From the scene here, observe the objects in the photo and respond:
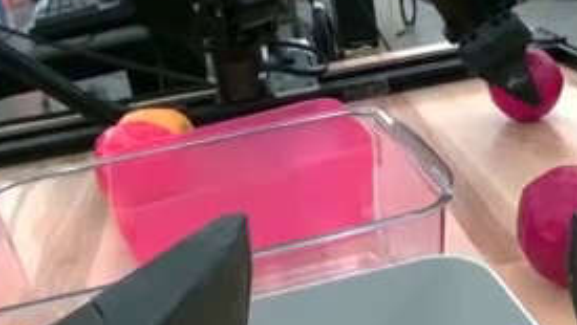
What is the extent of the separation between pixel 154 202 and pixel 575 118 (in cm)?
39.1

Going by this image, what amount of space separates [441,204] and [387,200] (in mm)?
156

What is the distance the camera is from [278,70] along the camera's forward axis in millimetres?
801

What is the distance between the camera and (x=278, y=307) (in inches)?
11.27

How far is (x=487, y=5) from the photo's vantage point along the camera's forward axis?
55.5 cm

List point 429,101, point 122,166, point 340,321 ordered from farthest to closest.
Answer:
point 429,101 > point 122,166 > point 340,321

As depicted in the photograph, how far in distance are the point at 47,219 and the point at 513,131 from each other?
41.8 cm

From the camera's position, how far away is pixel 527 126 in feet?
1.994

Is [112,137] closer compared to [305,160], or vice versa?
[305,160]

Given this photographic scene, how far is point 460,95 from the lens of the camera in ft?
2.368

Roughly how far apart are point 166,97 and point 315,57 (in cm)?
19.0

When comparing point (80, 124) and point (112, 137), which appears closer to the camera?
point (112, 137)

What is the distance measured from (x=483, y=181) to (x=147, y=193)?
0.840ft

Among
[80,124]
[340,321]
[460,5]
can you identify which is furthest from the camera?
[80,124]

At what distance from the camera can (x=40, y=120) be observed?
2.692ft

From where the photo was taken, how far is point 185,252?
9.2 cm

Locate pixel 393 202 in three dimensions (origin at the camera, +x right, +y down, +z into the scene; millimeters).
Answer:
(65, 24, 414)

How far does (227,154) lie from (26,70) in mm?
381

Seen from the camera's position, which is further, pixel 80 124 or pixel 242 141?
pixel 80 124

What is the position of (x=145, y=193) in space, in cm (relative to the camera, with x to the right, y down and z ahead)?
(-8.7, 1.9, 43.0)

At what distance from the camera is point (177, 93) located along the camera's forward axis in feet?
2.865

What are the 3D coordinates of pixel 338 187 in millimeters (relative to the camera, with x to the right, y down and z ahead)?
(35, 17, 458)

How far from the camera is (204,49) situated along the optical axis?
29.23 inches
